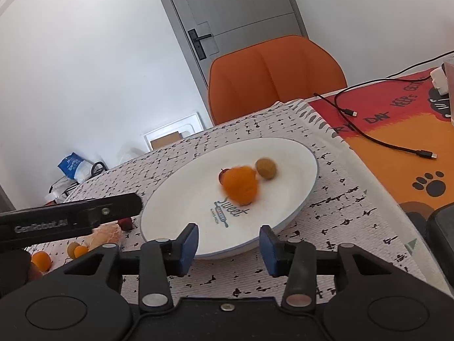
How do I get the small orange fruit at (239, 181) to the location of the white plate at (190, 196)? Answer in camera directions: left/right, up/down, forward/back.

6.3 cm to the left; 2.3 cm down; 5.5 cm forward.

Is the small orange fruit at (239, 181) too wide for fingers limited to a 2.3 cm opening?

Yes.

